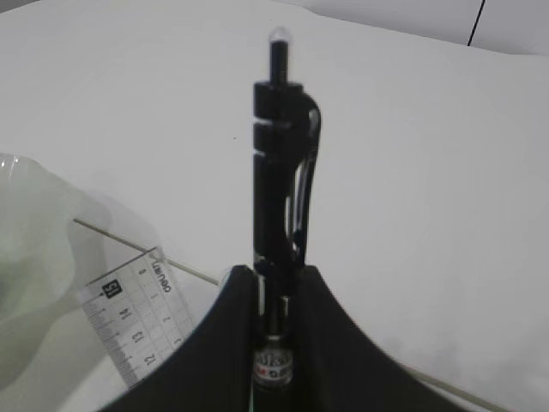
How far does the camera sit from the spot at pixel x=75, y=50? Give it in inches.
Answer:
24.0 inches
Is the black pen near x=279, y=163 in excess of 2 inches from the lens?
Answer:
Yes
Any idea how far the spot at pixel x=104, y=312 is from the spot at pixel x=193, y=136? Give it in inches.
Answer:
13.0 inches
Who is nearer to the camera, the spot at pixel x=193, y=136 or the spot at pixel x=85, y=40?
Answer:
The spot at pixel x=193, y=136
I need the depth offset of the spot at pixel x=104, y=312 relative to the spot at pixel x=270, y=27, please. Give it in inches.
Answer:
-22.1 inches
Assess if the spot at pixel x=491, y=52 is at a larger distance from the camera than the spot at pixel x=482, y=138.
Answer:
Yes
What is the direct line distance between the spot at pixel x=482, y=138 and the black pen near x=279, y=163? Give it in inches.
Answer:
17.1 inches
